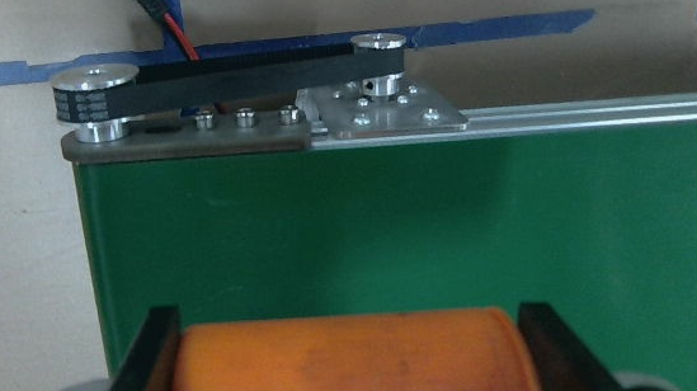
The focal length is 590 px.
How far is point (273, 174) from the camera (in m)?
0.195
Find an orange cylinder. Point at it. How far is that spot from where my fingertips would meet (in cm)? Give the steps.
Where the fingertips would meet: at (344, 321), depth ≈ 16.0 cm
Orange cylinder: at (429, 361), depth ≈ 13.0 cm
Forward = object depth - fingertip depth = 13.0 - 16.0 = -3.0 cm
Right of the fingertips ≈ 1.6 cm
Down from the fingertips ≈ -0.2 cm
Distance = √(forward² + right² + down²) = √((-3.0)² + 1.6² + (-0.2)²) = 3.4 cm
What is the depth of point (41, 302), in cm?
28.5
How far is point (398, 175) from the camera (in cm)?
20.1
